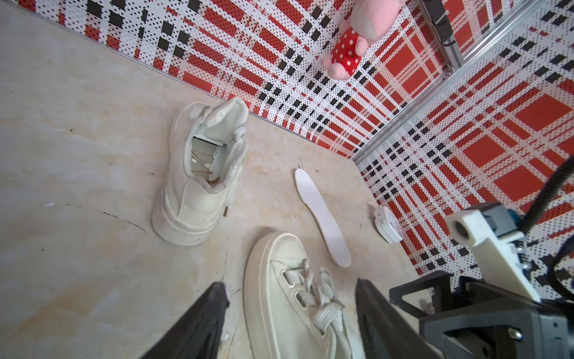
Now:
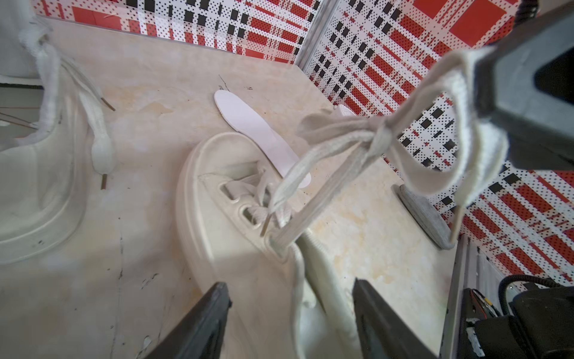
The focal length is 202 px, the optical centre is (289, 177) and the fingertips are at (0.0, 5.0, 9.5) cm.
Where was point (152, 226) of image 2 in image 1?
[242, 252]
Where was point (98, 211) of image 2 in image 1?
[219, 230]
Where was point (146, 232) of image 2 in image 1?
[239, 256]
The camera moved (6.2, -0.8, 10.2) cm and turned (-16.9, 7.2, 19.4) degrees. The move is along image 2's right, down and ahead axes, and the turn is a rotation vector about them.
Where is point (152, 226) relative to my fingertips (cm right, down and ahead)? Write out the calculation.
Match in image 1: (242, 252)
Lens distortion: small
Corrected for the turn = (242, 252) rotated by (16.9, -7.2, -19.4) degrees = (236, 206)
Disparity in x = 236 - 152 = 84 px
Pixels from centre = 236 - 289 = -53 px
Depth = (focal length * move right - pixels from centre * move ahead) / disparity = (202 * 6.2 - (-53) * 10.2) / 84 = (1252.4 - (-540.6)) / 84 = 1793 / 84 = 21.3 cm
Right of the camera ~ -14.6 cm
Down from the camera ~ 4.8 cm
Offset = (right, down, depth) - fingertips = (-14.6, 4.8, 21.3) - (0.0, 5.0, 9.5) = (-14.6, -0.2, 11.8) cm
Would closing now pinch that exact spot? no
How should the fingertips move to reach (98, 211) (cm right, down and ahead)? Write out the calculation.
Match in image 1: (219, 230)
Lens distortion: small
Corrected for the turn = (219, 230) rotated by (16.9, -7.2, -19.4) degrees = (206, 196)
Disparity in x = 206 - 98 = 108 px
Pixels from centre = 206 - 289 = -83 px
Depth = (focal length * move right - pixels from centre * move ahead) / disparity = (202 * 6.2 - (-83) * 10.2) / 108 = (1252.4 - (-846.6)) / 108 = 2099 / 108 = 19.4 cm
Right of the camera ~ -18.4 cm
Down from the camera ~ 3.1 cm
Offset = (right, down, depth) - fingertips = (-18.4, 3.1, 19.4) - (0.0, 5.0, 9.5) = (-18.4, -1.9, 9.9) cm
Would closing now pinch that exact spot? no
